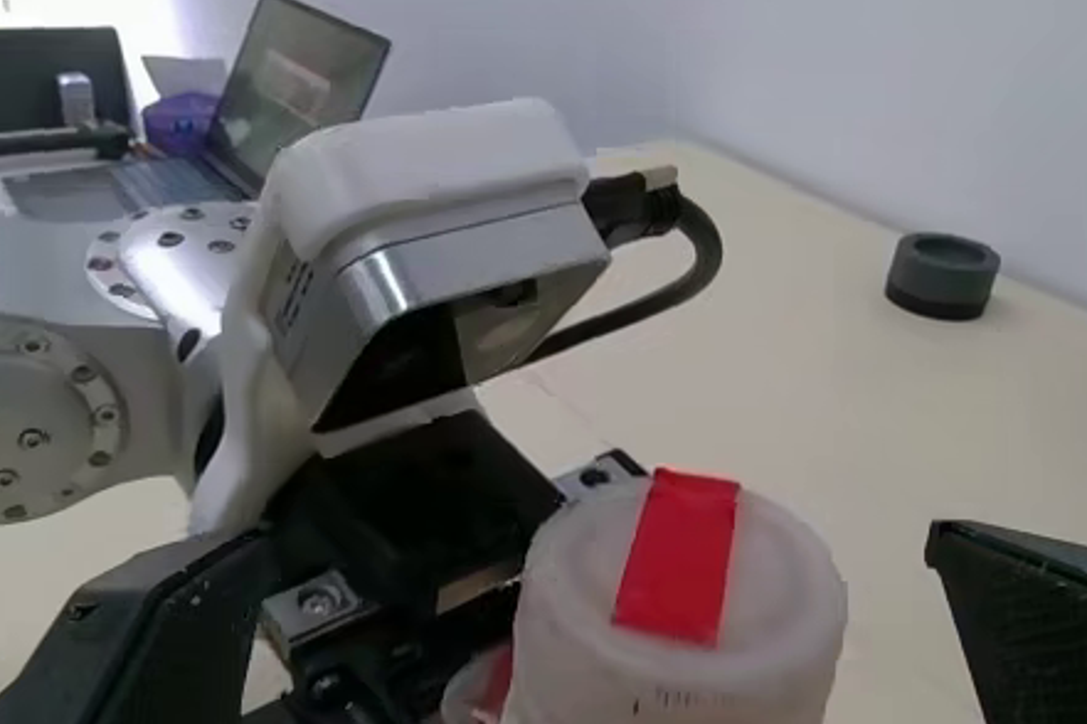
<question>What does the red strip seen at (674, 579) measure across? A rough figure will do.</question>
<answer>Around 0.01 metres, I'd say.</answer>
